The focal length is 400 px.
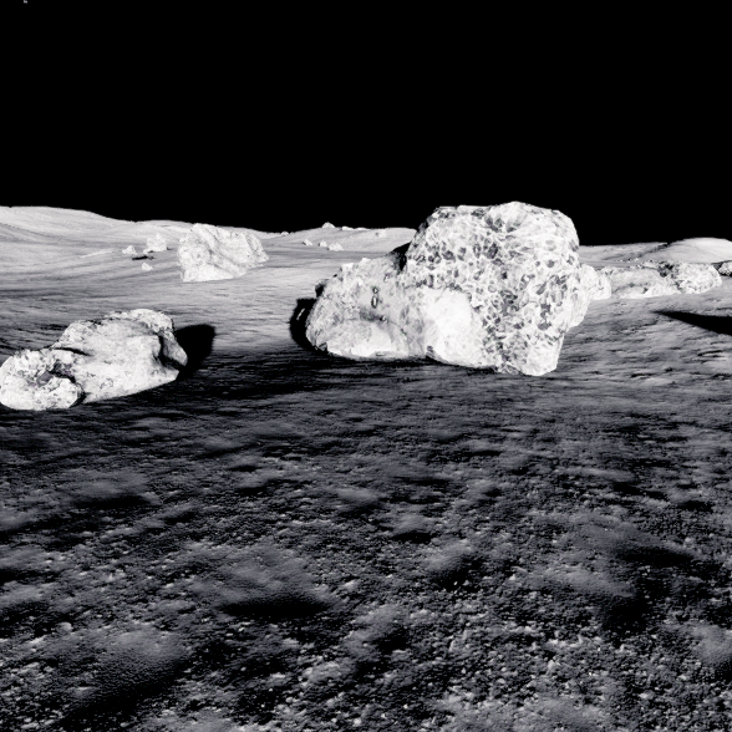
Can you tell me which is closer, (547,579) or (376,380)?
(547,579)

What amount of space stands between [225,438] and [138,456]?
1.96 meters

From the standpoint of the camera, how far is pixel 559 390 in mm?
15567

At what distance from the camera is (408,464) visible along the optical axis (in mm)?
9069

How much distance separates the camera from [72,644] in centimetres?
437

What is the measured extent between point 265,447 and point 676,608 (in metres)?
8.19

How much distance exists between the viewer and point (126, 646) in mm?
4358

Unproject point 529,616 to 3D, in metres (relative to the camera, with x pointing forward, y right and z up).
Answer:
(4.93, 2.08, -3.18)

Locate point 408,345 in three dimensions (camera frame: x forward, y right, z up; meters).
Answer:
(18.21, 1.99, 0.93)

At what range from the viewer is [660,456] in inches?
388

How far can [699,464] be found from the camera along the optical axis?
942 cm

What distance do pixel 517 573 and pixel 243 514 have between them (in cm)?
453

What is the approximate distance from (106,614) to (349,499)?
394 cm

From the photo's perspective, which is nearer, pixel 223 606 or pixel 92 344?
pixel 223 606

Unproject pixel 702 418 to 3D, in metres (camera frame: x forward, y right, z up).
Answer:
(12.57, 10.91, -1.72)

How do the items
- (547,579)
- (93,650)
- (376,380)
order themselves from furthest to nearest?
(376,380), (547,579), (93,650)

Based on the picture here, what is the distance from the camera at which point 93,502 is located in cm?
714

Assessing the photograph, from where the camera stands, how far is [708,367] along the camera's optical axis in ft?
59.8

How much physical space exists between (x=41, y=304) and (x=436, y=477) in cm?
4397

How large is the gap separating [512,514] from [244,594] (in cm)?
473

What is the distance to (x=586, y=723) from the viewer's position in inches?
146

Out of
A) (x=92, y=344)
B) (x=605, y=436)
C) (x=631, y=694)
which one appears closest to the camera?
(x=631, y=694)

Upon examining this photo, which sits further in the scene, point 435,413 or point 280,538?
point 435,413
